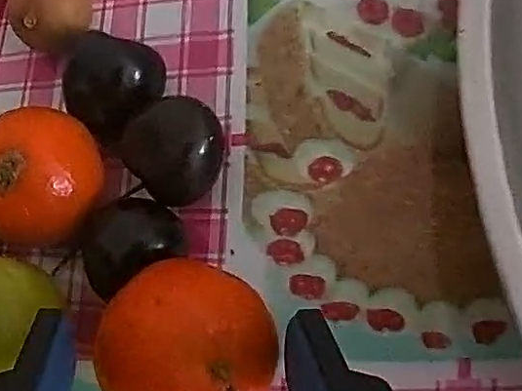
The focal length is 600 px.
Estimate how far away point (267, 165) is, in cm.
15.7
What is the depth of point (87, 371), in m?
0.15
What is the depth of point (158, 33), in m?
0.18
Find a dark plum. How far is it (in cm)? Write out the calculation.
Pixel: (131, 245)
Edges: (83, 267), (173, 212)
Apparent size = √((173 − 83)² + (267 − 212)²) = 105 px
Actual size ≈ 2.6 cm
Depth = focal length × actual size ÷ apparent size = 600 × 2.6 ÷ 105 = 14.9 cm
